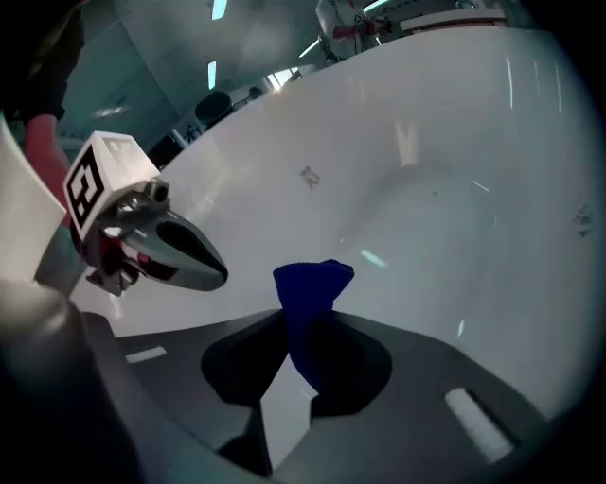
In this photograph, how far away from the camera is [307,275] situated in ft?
0.33

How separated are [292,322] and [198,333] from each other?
0.06m

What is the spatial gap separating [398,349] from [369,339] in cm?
1.4

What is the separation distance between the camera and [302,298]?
0.318 ft

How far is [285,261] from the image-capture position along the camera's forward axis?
0.35 metres

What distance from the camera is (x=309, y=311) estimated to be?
0.311 feet

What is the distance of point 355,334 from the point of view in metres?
0.06

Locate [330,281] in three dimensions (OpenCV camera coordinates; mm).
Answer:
(21, 31, 102)

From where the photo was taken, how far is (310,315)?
94 mm

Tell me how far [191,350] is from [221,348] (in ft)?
0.04

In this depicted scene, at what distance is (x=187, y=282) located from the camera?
114 mm

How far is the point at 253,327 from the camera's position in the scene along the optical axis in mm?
70

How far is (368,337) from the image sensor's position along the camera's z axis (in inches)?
2.23

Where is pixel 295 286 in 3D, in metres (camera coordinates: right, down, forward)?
(-0.005, 0.034, 0.099)

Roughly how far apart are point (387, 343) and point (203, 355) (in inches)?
3.02

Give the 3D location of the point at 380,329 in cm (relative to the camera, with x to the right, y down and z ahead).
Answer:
(4.1, 4.7, 6.2)
